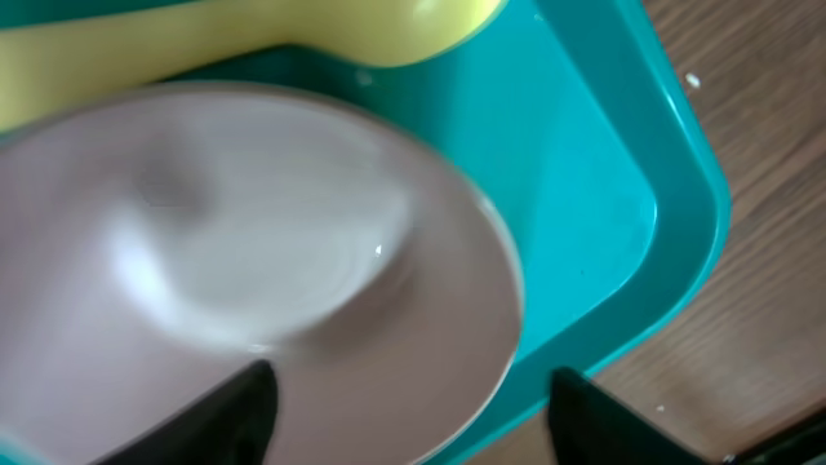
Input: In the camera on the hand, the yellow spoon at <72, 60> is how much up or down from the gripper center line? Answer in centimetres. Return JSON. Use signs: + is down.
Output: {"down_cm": -6.6}
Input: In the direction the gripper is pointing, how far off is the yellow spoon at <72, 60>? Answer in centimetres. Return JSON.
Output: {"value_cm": 2.8}
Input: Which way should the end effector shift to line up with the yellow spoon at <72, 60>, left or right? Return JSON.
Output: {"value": "left"}
